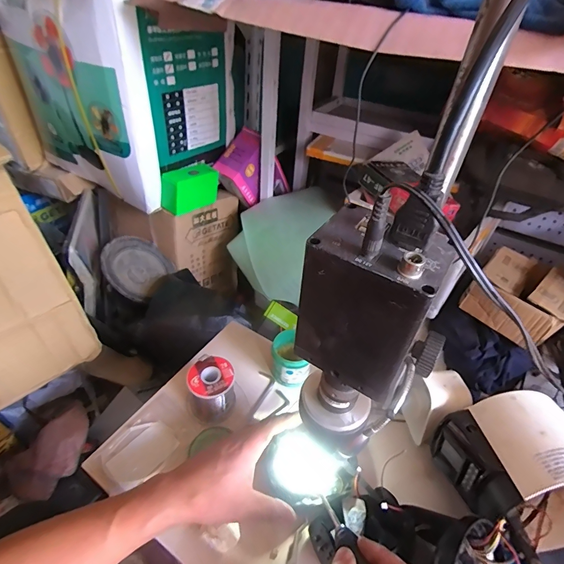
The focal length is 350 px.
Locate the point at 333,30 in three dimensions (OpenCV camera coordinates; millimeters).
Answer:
(73, -356, 491)

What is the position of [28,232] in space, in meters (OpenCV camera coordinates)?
(-0.504, -0.098, 0.690)

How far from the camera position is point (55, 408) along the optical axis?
818mm

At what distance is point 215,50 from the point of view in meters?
0.825

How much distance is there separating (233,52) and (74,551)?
1.001 meters

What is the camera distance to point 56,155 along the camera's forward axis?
105.7cm

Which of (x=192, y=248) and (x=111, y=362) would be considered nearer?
(x=111, y=362)

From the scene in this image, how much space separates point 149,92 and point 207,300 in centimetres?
48.7

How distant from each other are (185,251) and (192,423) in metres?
0.631

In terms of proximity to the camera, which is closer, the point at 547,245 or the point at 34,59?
the point at 34,59

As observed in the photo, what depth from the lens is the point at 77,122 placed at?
818mm

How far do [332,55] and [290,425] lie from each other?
114.4cm

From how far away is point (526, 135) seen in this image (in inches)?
30.91

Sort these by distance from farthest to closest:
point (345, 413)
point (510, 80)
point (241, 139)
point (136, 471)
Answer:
1. point (241, 139)
2. point (510, 80)
3. point (136, 471)
4. point (345, 413)

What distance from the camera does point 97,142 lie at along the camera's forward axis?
0.842 meters

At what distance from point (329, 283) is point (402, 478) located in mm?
386

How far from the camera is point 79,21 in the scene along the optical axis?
62.2 cm

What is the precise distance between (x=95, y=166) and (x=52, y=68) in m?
0.267

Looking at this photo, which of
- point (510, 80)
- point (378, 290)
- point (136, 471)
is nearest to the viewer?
point (378, 290)

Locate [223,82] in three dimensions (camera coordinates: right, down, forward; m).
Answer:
(-0.151, -0.511, 0.890)

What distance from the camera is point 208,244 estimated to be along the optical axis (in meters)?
1.070

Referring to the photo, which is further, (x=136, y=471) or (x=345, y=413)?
(x=136, y=471)

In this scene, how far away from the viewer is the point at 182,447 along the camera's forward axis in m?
0.458
